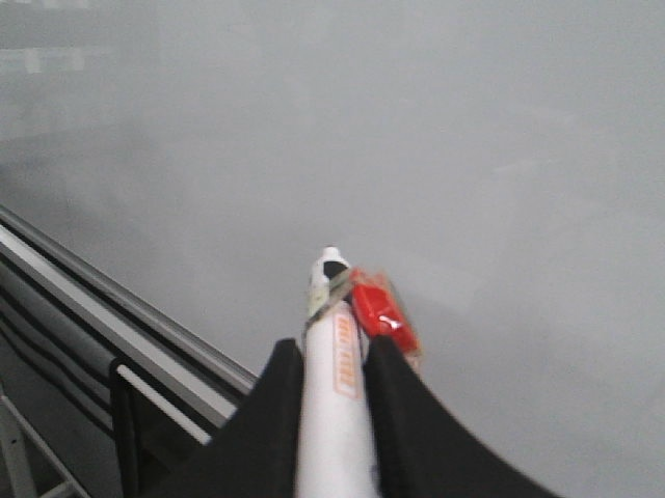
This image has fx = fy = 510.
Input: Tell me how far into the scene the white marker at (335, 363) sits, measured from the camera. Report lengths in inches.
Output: 4.2 in, roughly.
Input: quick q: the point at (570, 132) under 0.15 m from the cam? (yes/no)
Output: No.
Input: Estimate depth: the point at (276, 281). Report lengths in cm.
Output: It's about 32.9 cm away.
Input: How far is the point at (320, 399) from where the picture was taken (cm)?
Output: 9.7 cm, roughly.
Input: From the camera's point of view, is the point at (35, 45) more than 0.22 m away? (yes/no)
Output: Yes.
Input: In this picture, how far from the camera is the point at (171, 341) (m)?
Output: It's about 0.431 m away.
